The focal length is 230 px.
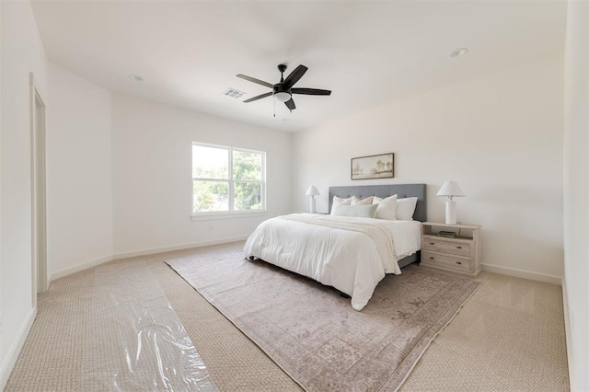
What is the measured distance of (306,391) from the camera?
1284 millimetres

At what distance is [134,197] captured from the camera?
13.1 feet

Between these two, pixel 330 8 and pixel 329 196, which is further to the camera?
pixel 329 196

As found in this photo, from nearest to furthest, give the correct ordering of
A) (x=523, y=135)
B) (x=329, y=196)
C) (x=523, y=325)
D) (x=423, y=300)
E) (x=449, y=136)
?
1. (x=523, y=325)
2. (x=423, y=300)
3. (x=523, y=135)
4. (x=449, y=136)
5. (x=329, y=196)

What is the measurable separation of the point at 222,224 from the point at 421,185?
3.91 metres

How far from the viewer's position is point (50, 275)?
9.21 feet

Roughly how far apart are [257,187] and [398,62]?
3852 millimetres

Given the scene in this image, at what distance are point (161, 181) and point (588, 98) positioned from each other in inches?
193

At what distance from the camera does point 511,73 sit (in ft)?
9.94

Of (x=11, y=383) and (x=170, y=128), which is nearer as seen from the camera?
(x=11, y=383)

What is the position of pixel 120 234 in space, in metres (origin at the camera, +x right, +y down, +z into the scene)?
(-2.86, 0.63, 3.85)

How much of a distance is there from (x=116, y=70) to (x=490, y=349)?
15.8 ft

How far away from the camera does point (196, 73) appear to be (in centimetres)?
314

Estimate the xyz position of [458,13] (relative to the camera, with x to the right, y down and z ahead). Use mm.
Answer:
(1474, -1639, 2102)

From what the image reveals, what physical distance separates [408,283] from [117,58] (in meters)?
4.39

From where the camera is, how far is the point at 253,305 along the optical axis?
2271 mm

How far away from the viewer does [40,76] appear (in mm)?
2527

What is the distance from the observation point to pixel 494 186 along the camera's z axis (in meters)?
3.17

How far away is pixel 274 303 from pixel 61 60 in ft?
12.6

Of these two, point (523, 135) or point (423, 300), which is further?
point (523, 135)

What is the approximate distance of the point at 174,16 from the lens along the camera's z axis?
2139 mm

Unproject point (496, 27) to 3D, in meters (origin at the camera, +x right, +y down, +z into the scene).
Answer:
(1.96, -1.64, 2.27)

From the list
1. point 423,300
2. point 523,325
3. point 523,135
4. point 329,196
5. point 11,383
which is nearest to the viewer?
point 11,383
